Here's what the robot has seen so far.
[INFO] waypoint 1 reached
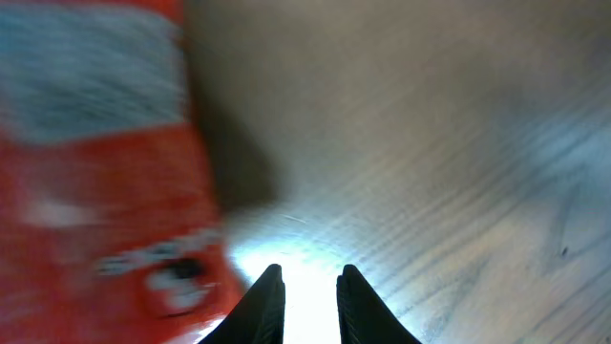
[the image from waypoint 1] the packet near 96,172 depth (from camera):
84 mm
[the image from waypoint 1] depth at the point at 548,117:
161 mm
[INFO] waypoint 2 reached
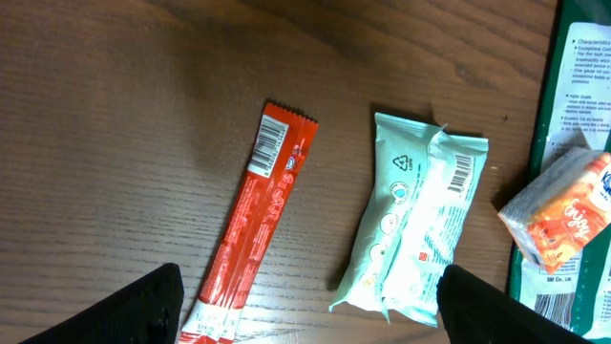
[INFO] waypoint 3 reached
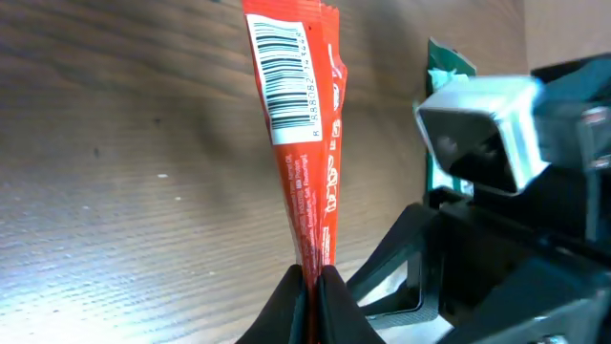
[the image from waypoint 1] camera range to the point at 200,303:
94 mm
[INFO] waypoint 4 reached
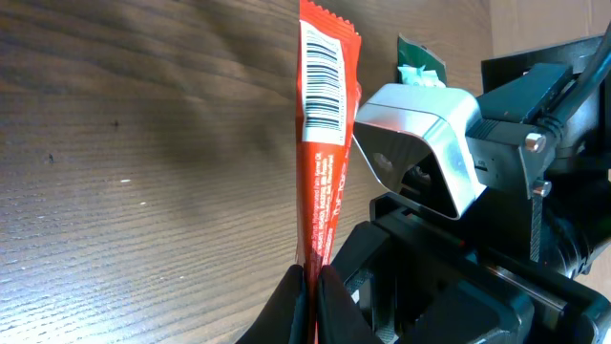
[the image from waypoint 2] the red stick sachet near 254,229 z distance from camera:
184 mm
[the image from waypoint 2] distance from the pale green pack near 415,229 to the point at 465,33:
131 mm
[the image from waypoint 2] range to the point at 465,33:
198 mm
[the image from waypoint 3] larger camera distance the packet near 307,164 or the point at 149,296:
The point at 149,296
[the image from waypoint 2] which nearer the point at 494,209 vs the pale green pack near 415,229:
The pale green pack near 415,229
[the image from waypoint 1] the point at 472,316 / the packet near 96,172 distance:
183 mm
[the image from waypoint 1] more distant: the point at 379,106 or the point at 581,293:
The point at 581,293
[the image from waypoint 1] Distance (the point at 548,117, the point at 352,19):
119 mm
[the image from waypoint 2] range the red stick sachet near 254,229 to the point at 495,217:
178 mm
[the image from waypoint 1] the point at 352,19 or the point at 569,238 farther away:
The point at 569,238
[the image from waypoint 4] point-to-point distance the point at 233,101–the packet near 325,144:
187 mm
